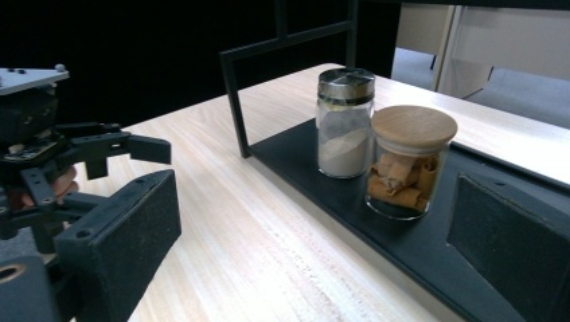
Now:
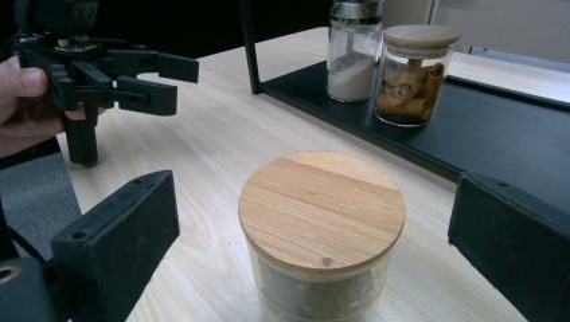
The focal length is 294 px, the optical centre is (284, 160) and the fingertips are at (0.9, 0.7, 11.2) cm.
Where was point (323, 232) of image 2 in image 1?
out of view
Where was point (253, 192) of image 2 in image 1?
out of view
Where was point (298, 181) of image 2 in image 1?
out of view
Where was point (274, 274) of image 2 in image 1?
out of view
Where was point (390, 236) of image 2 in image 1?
out of view
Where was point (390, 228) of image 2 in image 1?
out of view
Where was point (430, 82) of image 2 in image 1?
[425, 175]
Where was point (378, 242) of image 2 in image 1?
out of view
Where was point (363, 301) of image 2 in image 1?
out of view
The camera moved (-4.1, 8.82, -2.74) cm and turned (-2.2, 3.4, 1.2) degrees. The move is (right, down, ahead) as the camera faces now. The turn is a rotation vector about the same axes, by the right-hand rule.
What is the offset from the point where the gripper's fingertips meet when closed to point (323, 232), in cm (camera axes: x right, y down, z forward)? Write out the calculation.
Same point in image 1: out of view, so can't triangulate
Depth ≈ 12.4 cm
Right of the camera = (x − centre x) × depth / focal length = (323 − 284) × 12.4 / 294 = 1.6 cm
Down from the camera = (y − centre y) × depth / focal length = (232 − 160) × 12.4 / 294 = 3.0 cm
Offset = (right, down, depth) − fingertips = (1.6, 3.0, 12.4) − (0.9, 0.7, 11.2) = (0.7, 2.3, 1.2) cm
If I closed now, would that point be between the fingertips? no
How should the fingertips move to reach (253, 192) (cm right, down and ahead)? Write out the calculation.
Same point in image 1: out of view, so can't triangulate
Depth ≈ 14.6 cm
Right of the camera = (x − centre x) × depth / focal length = (253 − 284) × 14.6 / 294 = -1.5 cm
Down from the camera = (y − centre y) × depth / focal length = (192 − 160) × 14.6 / 294 = 1.6 cm
Offset = (right, down, depth) − fingertips = (-1.5, 1.6, 14.6) − (0.9, 0.7, 11.2) = (-2.4, 0.9, 3.4) cm
If I closed now, would that point be between the fingertips? no
